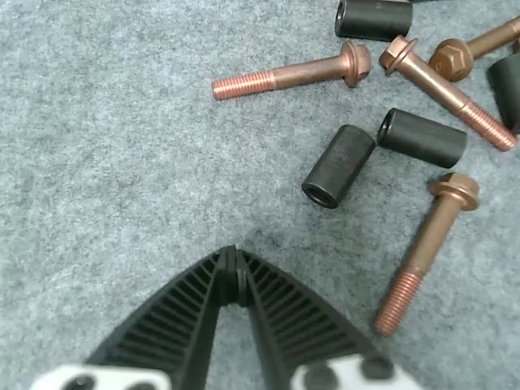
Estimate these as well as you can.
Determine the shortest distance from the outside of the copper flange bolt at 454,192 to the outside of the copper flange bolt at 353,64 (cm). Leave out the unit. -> 5.7
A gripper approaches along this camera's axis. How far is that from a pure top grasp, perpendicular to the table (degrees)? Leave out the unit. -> 17
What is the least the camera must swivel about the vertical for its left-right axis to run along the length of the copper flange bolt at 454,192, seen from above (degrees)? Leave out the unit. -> 52
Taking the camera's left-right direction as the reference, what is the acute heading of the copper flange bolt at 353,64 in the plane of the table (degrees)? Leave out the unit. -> 7
